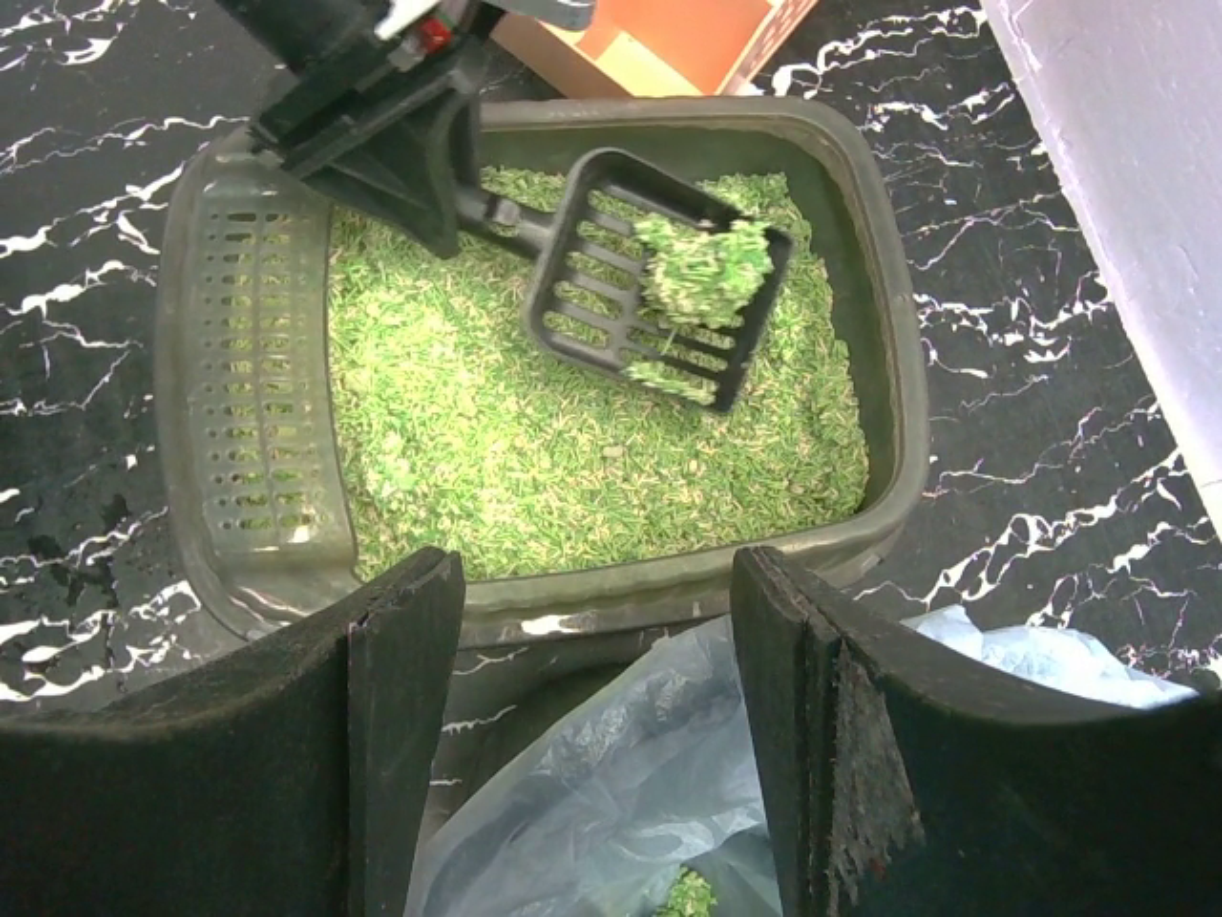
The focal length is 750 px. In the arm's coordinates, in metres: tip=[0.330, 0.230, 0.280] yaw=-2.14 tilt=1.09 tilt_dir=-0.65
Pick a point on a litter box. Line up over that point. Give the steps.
Litter box: at (264, 535)
Spot straight below the gripper: (519, 589)
Error right in the image ~ -0.107 m
Error up in the image ~ 0.023 m
Image right, in the arm's axes = (cos(yaw), sin(yaw)) = (cos(-2.14), sin(-2.14)) = (-0.539, -0.842)
Image up, in the arm's axes = (-sin(yaw), cos(yaw)) = (0.842, -0.539)
Move = error right * image right + error up * image up = -0.107 * (-0.539, -0.842) + 0.023 * (0.842, -0.539) = (0.077, 0.078) m
Goal = tip + move = (0.330, 0.230) + (0.077, 0.078) = (0.407, 0.308) m
Distance to move = sqrt(0.077**2 + 0.078**2) = 0.110 m
Lined up to begin with (within 0.02 m)? 0.110 >= 0.02, so no
